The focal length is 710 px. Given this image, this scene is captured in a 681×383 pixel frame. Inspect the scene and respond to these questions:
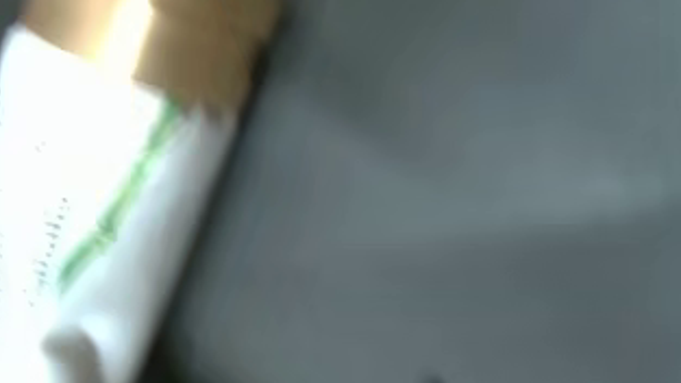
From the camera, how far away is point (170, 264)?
0.158 m

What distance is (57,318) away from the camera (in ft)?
0.482

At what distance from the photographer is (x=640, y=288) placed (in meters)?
0.139

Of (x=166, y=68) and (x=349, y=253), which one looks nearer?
(x=166, y=68)

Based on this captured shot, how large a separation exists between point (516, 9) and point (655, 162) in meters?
0.042

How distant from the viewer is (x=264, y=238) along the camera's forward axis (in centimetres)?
17.1

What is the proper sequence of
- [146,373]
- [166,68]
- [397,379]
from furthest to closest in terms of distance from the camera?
1. [146,373]
2. [397,379]
3. [166,68]

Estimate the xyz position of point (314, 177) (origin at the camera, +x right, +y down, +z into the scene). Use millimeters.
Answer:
(-6, -3, 166)

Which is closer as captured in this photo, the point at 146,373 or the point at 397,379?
the point at 397,379

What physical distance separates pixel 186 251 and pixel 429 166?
6.0 centimetres

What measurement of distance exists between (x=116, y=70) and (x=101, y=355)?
62 millimetres

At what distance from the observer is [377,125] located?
160 mm

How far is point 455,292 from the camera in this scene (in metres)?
0.154

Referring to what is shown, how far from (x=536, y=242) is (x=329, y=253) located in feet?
0.156

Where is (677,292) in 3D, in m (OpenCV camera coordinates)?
(0.066, 0.020, 0.137)

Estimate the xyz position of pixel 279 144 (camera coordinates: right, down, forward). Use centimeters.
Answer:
(-1.4, -1.1, 16.8)

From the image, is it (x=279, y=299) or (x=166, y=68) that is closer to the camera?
(x=166, y=68)

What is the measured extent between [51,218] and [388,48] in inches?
3.16

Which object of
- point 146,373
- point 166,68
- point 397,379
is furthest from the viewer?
point 146,373

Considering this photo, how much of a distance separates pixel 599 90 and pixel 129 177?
95 millimetres

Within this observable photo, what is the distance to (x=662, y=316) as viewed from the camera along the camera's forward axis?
0.452 feet

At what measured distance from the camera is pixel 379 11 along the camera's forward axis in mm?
161

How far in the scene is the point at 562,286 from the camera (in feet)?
0.472
